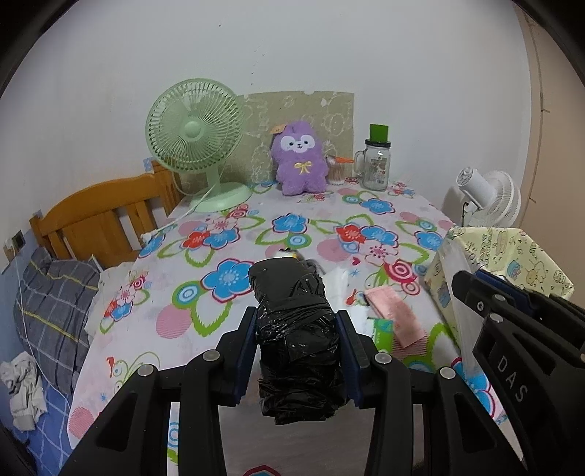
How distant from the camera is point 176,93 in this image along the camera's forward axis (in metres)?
0.32

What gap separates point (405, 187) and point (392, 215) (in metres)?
0.23

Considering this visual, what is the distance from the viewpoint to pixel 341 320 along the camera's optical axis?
0.11 m

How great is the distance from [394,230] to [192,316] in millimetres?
386

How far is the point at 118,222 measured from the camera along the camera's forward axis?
654 millimetres

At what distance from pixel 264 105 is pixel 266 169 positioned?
206 mm

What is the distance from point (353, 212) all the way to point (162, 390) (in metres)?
0.48

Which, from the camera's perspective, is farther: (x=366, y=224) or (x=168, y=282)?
(x=366, y=224)

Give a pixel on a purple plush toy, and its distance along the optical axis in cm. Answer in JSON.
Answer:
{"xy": [300, 157], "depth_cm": 54.1}

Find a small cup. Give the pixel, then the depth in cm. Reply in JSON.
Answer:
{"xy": [336, 168], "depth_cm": 60.4}

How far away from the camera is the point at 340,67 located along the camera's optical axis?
0.49m

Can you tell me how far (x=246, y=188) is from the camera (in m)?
0.59

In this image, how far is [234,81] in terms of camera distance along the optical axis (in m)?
0.49

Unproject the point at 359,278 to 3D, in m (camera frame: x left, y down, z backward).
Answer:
(-0.093, 0.032, -0.316)

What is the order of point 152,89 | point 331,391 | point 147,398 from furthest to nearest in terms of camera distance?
point 152,89
point 331,391
point 147,398

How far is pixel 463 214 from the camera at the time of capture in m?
0.66

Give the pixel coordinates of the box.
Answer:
(512, 253)

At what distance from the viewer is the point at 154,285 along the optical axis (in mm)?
318

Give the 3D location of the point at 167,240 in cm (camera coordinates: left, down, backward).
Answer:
(27.4, -3.4, -42.8)

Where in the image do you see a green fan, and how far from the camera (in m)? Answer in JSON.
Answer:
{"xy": [194, 139], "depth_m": 0.381}

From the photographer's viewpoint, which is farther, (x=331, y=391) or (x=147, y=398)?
(x=331, y=391)

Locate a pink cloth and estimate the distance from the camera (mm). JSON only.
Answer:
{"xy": [397, 311], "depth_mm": 248}
